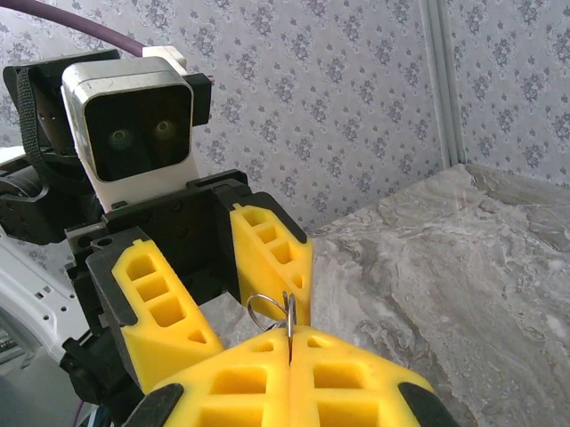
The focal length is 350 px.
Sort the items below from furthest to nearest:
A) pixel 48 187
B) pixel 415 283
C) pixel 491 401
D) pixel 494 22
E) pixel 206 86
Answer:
pixel 494 22
pixel 415 283
pixel 491 401
pixel 48 187
pixel 206 86

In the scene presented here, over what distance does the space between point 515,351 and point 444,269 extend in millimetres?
161

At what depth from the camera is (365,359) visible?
72 mm

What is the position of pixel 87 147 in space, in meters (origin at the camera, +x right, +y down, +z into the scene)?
(-0.077, -0.026, 0.133)

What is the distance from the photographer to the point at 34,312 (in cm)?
38.2

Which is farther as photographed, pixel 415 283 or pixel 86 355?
pixel 415 283

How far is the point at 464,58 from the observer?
723 millimetres

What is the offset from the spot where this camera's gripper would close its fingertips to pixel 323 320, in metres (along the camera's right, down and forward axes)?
(0.054, 0.122, 0.417)

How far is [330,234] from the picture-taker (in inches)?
28.40

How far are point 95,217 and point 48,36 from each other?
1.728ft

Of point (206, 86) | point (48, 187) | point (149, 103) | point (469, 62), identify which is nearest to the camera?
point (149, 103)

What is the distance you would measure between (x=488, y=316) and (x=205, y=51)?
0.622 m

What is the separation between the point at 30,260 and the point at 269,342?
1.448ft

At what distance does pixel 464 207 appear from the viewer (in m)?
0.648

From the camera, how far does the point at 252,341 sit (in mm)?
82

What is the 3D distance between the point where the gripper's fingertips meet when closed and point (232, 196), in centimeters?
9.8

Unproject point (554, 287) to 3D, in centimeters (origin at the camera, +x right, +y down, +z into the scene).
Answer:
(33.4, 9.2, 42.8)

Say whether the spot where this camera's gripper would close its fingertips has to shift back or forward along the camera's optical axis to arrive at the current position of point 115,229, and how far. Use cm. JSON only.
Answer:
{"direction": "forward", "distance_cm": 6.2}

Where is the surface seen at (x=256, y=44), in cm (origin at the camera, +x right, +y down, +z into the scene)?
(-5.7, -32.4, 66.0)

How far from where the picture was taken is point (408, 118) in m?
0.802

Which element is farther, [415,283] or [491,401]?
[415,283]

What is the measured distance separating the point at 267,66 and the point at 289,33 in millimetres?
76

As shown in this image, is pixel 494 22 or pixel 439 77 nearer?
pixel 494 22

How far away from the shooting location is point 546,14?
0.544 metres

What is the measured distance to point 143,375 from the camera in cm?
11.8

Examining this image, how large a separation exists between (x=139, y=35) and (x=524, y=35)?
2.173 feet

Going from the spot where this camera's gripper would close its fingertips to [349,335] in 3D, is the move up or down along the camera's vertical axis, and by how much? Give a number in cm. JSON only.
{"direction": "down", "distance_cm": 13.0}
